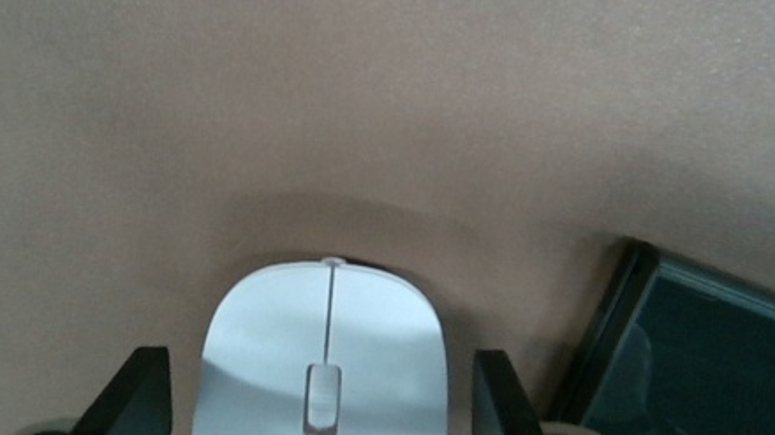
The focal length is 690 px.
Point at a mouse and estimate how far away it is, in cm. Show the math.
Location: (319, 420)
Opposite edges: (196, 409), (446, 409)
Span in pixels = 446 − 196 = 250 px
Physical span ≈ 5.3 cm
Depth = focal length × physical span / span in pixels = 690 × 5.3 / 250 = 14.6 cm
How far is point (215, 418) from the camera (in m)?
0.145
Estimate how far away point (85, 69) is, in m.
0.153
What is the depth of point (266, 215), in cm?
15.9
